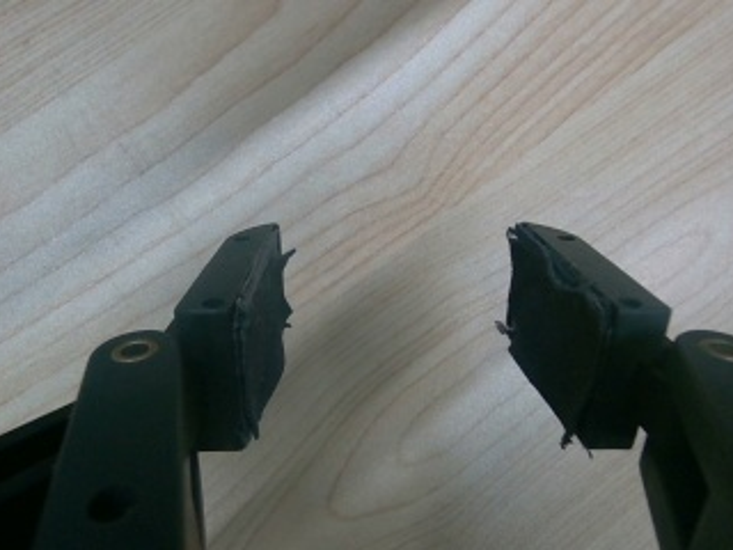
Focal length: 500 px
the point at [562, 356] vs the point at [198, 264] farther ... the point at [198, 264]
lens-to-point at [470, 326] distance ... 5.2 inches
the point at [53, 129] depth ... 5.1 inches
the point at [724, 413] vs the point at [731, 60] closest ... the point at [724, 413]
